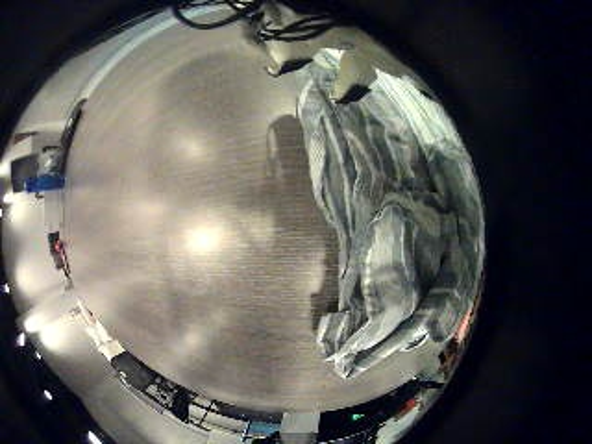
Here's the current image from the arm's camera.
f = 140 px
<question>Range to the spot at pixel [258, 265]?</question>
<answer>about 0.089 m</answer>
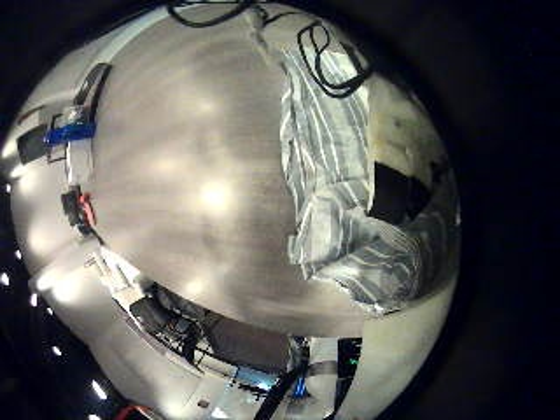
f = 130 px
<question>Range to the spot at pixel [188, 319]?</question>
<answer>about 1.295 m</answer>
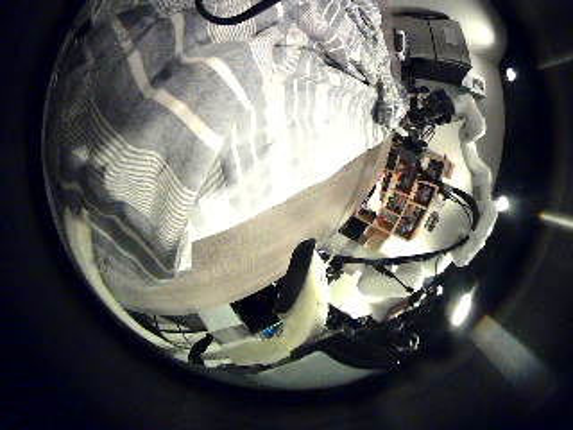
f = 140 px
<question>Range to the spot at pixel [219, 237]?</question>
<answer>about 0.105 m</answer>
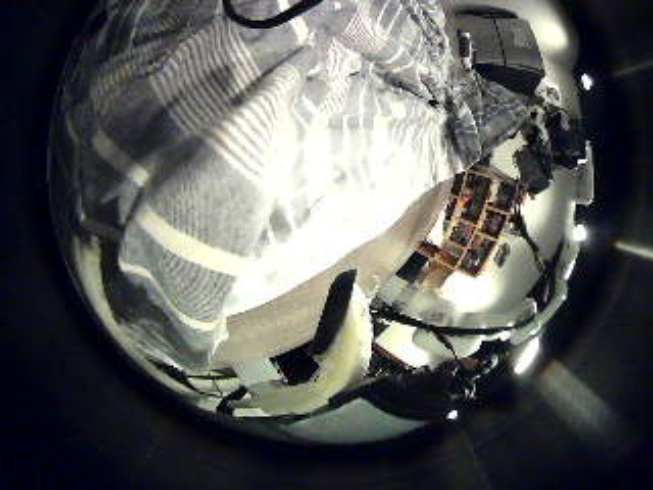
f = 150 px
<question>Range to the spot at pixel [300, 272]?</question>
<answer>about 0.093 m</answer>
